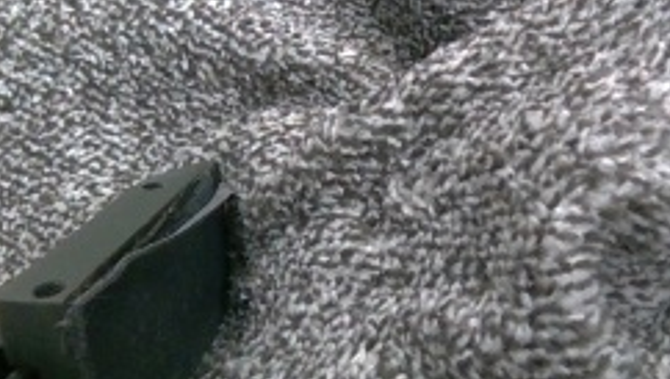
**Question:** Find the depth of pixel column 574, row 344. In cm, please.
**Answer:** Around 6.5 cm

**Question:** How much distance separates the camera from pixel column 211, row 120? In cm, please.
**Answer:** Around 9.9 cm

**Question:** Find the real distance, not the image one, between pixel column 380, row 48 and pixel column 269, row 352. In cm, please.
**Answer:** Around 5.0 cm

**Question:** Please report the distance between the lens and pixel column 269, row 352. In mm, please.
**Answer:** Around 83 mm

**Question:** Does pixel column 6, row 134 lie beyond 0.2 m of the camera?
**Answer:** Nope

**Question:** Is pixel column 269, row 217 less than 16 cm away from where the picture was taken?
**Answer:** Yep

